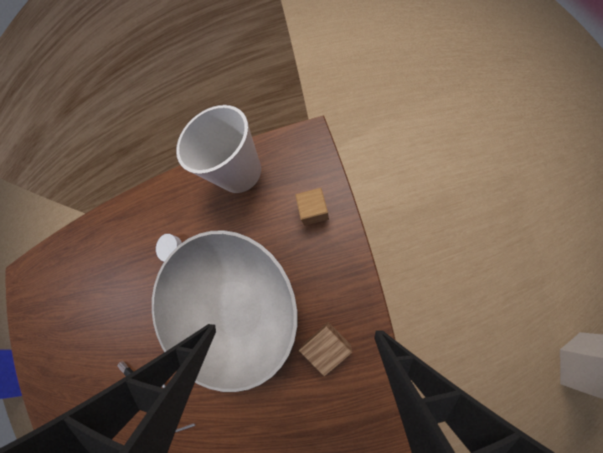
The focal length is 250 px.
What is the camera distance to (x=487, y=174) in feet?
2.90

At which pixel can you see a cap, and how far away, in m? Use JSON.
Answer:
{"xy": [167, 246], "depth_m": 0.287}

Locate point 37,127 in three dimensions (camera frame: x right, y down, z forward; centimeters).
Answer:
(-70.0, -26.1, 37.1)

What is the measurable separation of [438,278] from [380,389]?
2.416 ft

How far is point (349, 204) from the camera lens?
278 millimetres

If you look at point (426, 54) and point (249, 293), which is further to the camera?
point (426, 54)

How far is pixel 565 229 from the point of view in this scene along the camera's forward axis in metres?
0.75

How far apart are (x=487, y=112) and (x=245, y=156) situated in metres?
1.32

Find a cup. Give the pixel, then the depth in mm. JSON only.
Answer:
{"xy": [217, 145], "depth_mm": 284}

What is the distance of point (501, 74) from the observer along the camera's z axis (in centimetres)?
99.1

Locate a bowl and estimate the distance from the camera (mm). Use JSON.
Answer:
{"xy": [229, 301], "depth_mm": 268}

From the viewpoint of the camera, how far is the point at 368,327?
244 mm

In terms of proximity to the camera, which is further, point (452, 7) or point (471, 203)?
point (452, 7)

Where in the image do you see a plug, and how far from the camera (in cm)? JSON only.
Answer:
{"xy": [125, 368], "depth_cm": 26.1}

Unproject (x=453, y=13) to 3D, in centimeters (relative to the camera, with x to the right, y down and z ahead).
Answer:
(112.1, -156.6, 116.3)

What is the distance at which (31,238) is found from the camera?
1.29 metres

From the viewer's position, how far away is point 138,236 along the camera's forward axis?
0.31 meters

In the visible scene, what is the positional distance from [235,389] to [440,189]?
0.98m

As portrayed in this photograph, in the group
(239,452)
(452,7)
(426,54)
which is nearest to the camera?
(239,452)

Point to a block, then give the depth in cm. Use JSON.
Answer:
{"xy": [326, 349], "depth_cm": 21.3}

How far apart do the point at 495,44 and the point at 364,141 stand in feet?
4.56

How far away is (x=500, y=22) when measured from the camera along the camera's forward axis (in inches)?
43.58
